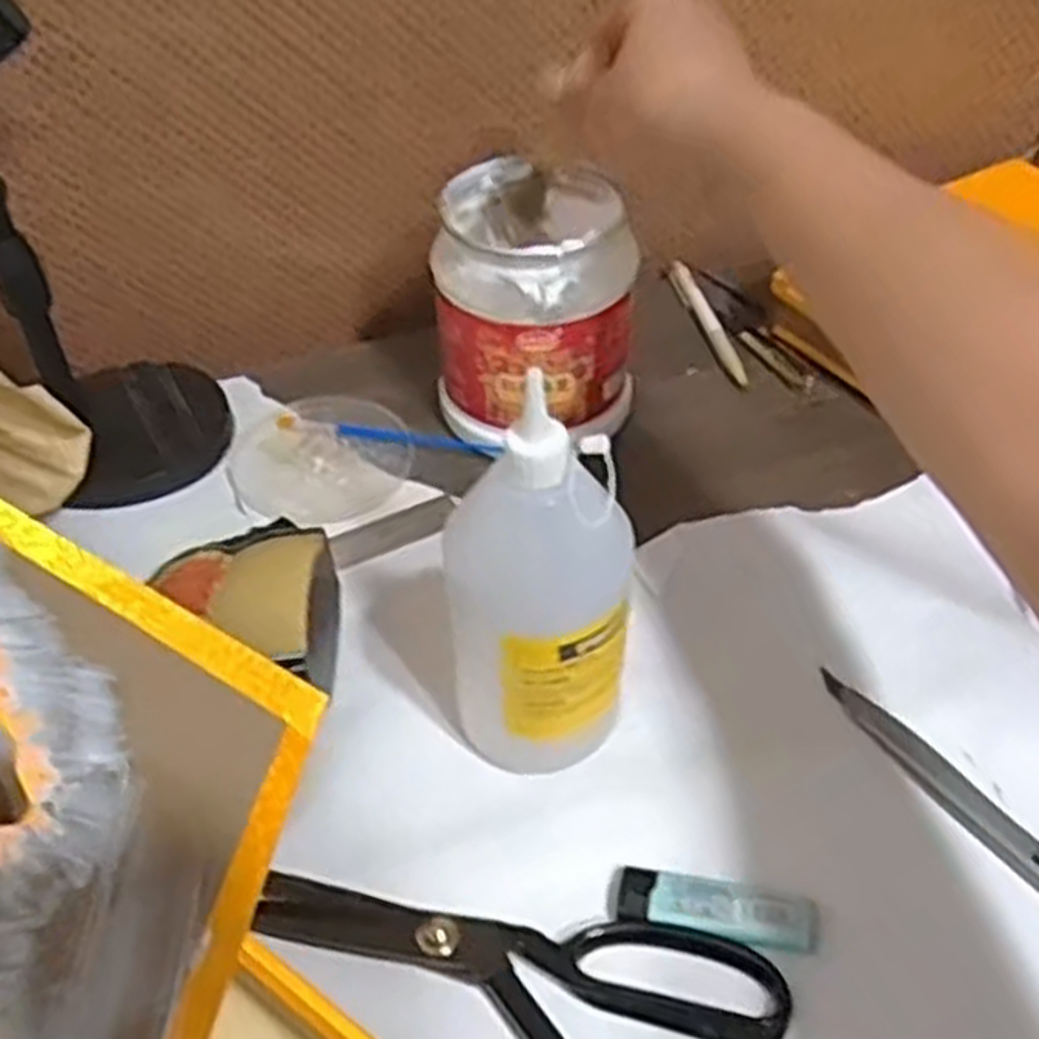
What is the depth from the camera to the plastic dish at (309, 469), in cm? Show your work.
Edge pixels: (227, 461), (413, 461)
Actual span parallel to the image plane ≈ 10.9 cm
Span in pixels = 413 - 227 = 186 px
Focal length ≈ 1090 px
Depth = focal length × actual span / span in pixels = 1090 × 10.9 / 186 = 63.9 cm
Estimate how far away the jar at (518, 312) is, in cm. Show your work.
Edge pixels: (496, 156), (496, 438)
Actual span parallel to the image plane ≈ 16.2 cm
Span in pixels = 438 - 156 = 282 px
Depth = focal length × actual span / span in pixels = 1090 × 16.2 / 282 = 62.6 cm
